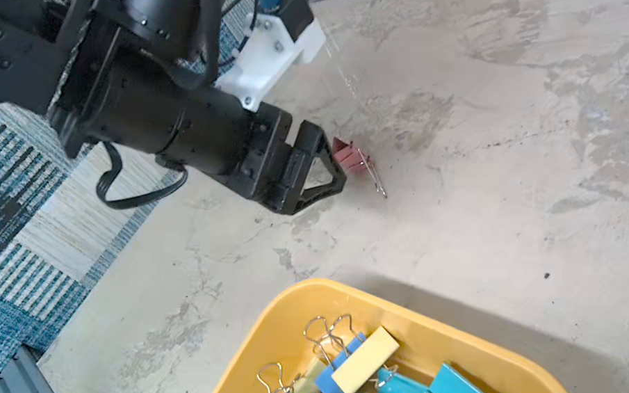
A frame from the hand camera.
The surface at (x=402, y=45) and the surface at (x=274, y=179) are 363 mm apart.
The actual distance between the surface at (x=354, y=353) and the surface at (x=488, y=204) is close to 169 mm.
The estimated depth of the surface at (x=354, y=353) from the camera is 344 mm.
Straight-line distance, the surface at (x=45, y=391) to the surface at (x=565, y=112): 671 mm.
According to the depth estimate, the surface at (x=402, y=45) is 633 mm from the camera.
